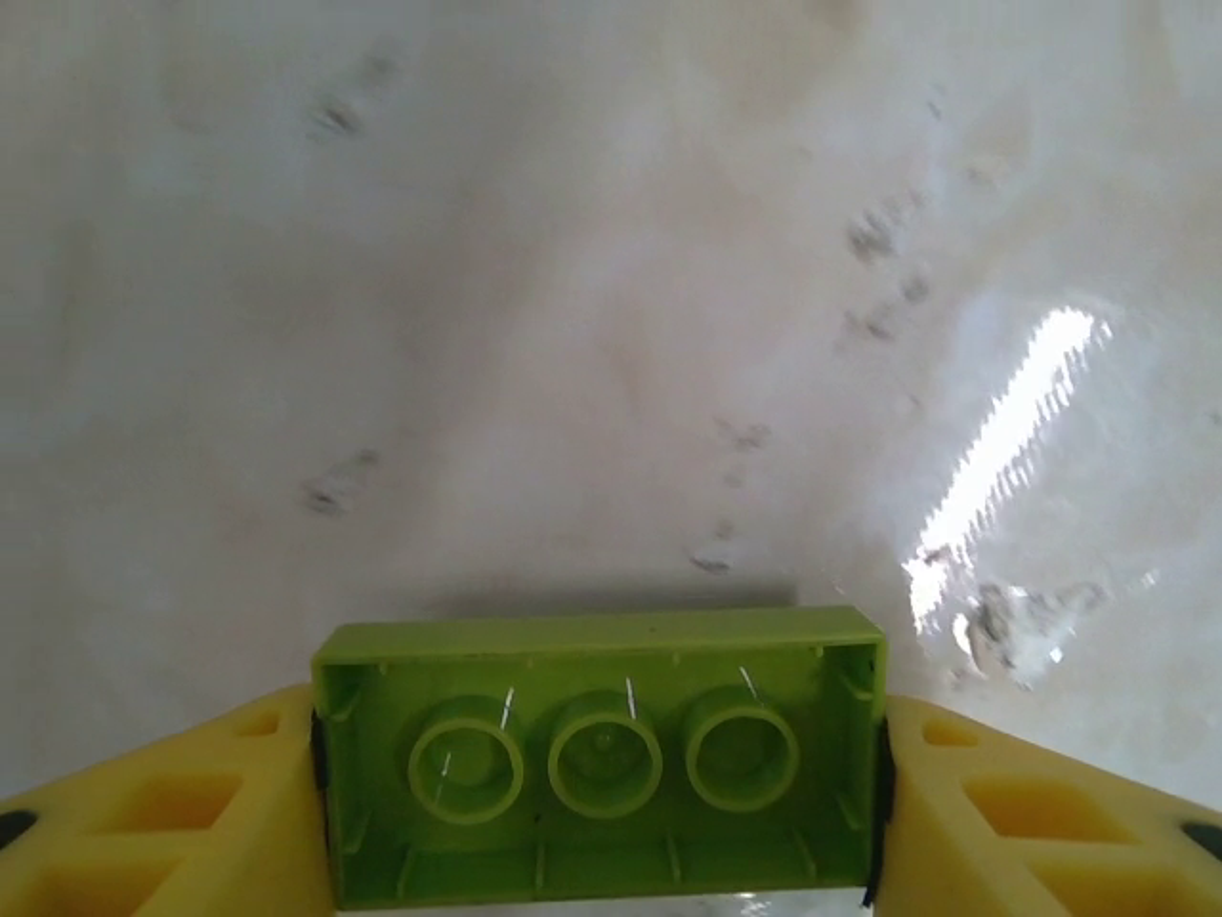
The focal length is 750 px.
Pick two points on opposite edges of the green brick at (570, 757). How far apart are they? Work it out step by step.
Physical span ≈ 5.6 cm
Opposite edges: (329, 768), (874, 745)
Span in pixels = √((874 − 329)² + (768 − 745)²) = 545 px
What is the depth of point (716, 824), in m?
0.09
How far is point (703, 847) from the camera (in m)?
0.09
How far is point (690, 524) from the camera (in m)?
0.10
